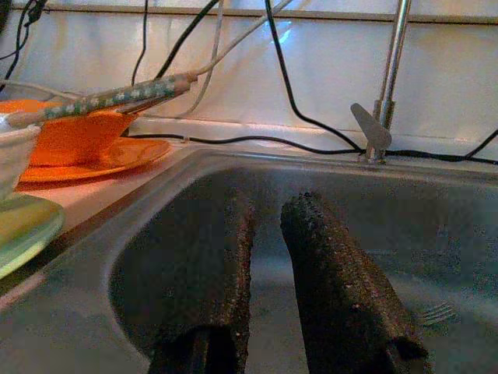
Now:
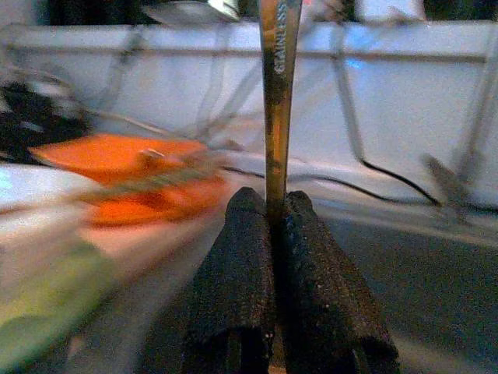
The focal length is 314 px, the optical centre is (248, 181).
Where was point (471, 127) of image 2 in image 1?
[385, 77]
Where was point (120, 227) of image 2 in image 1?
[55, 187]
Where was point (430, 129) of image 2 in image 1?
[352, 84]
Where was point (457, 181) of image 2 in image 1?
[379, 125]
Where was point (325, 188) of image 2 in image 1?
[263, 147]
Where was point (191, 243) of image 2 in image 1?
[141, 194]
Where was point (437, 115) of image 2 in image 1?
[357, 71]
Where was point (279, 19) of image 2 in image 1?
out of view
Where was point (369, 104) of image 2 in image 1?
[297, 63]
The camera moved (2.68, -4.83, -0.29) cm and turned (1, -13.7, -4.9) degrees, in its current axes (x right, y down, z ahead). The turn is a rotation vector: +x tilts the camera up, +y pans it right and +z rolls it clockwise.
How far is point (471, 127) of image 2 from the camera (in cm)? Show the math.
Match in image 1: (385, 77)
Lens distortion: small
Without the rotation = (385, 77) rotated by (-1, 13.7, 4.9) degrees = (496, 85)
Parallax in y = 85 - 127 = -42 px
Pixels from centre = 85 - 181 = -96 px
Depth = (focal length * move down - pixels from centre * move ahead) / parallax = (314 * (-4.83) - (-96) * (-0.29)) / (-42) = (-1516.62 - 27.84) / (-42) = -1544.46 / (-42) = 36.8 cm
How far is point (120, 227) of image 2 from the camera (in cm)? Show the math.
Match in image 1: (55, 187)
Lens distortion: small
Without the rotation = (55, 187) rotated by (-1, 13.7, 4.9) degrees = (147, 180)
Parallax in y = 180 - 227 = -47 px
Pixels from centre = 180 - 181 = -1 px
Depth = (focal length * move down - pixels from centre * move ahead) / parallax = (314 * (-4.83) - (-1) * (-0.29)) / (-47) = (-1516.62 - 0.29) / (-47) = -1516.91 / (-47) = 32.3 cm
